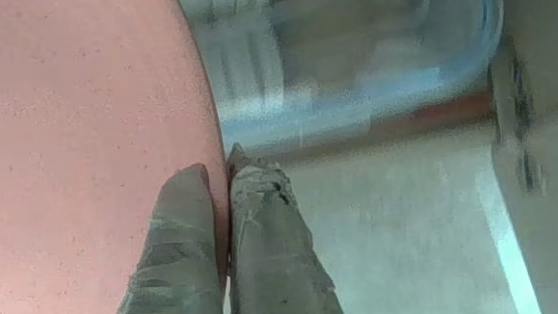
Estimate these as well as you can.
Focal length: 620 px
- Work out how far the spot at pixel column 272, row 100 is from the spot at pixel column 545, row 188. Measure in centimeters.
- About 20.3 centimeters.
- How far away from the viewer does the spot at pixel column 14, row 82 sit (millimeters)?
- About 166 millimeters.
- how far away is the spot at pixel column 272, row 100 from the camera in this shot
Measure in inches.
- About 16.1 inches.
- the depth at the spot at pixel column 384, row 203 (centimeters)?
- About 68.0 centimeters.
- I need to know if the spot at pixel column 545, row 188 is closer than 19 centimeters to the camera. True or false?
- False.
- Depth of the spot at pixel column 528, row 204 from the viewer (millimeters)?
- About 515 millimeters.
